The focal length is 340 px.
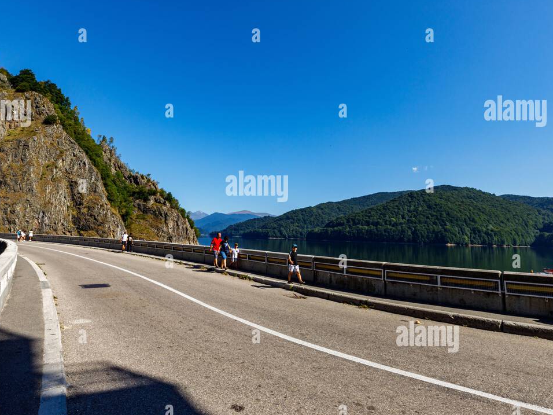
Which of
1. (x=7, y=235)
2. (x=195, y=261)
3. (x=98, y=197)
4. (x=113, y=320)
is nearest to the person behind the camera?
(x=113, y=320)

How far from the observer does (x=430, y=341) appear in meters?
6.43

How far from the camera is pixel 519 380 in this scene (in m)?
4.69

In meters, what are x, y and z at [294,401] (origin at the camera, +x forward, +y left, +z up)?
(3.76, -0.19, -2.18)

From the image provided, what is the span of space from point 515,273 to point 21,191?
248ft

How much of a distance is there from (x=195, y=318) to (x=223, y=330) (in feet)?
3.85

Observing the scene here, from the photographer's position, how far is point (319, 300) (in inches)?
420

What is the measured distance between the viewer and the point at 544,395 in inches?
167

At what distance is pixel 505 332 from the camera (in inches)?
291

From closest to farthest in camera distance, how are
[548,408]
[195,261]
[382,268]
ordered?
[548,408] < [382,268] < [195,261]

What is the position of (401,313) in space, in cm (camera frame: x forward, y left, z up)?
(898, -323, -279)

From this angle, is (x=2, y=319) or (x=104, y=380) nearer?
(x=104, y=380)

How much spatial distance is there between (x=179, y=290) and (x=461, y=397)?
29.1ft

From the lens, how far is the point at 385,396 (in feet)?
13.1

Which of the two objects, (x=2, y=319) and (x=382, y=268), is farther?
(x=382, y=268)

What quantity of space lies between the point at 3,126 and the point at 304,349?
8473 centimetres

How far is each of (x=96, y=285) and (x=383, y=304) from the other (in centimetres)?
963

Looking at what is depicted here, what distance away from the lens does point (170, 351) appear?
5.29 m

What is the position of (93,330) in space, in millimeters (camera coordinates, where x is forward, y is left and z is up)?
(6234, 3521, -2373)

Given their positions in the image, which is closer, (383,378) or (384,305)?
(383,378)

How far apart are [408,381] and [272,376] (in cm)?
178

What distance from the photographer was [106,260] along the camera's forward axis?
21830mm

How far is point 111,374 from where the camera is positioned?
4280 mm
